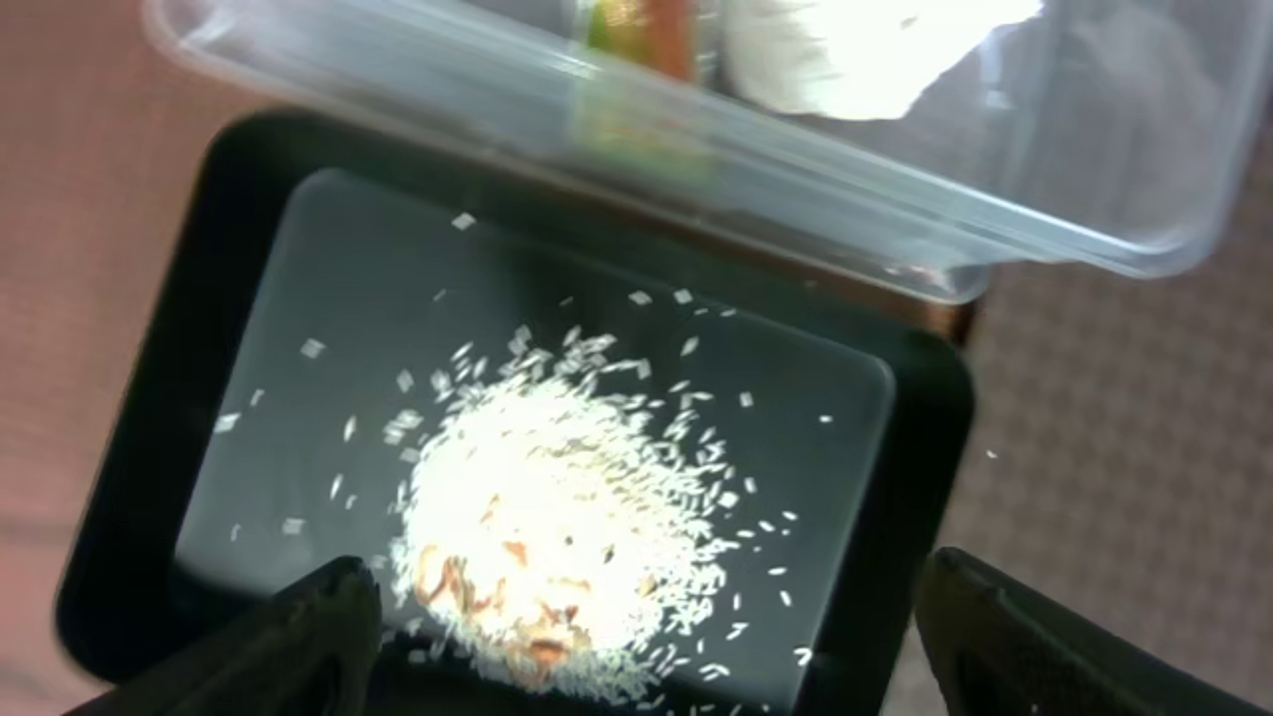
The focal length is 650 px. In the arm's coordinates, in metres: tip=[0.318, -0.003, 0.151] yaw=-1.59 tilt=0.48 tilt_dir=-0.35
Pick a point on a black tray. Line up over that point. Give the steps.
Black tray: pixel (329, 201)
Going straight down, the gripper lands at: (570, 446)
Error right in the image ≈ -0.089 m
Error up in the image ≈ 0.089 m
Image right, in the arm's axes = (cos(yaw), sin(yaw)) = (cos(-1.59), sin(-1.59)) = (-0.019, -1.000)
Image up, in the arm's axes = (-sin(yaw), cos(yaw)) = (1.000, -0.019)
Move = error right × image right + error up × image up = -0.089 × (-0.019, -1.000) + 0.089 × (1.000, -0.019) = (0.091, 0.087) m
Goal = tip + move = (0.318, -0.003) + (0.091, 0.087) = (0.409, 0.084) m
Length of the move = √(0.091² + 0.087²) = 0.126 m
Lined up already (within 0.02 m)? 0.126 ≥ 0.02, so no
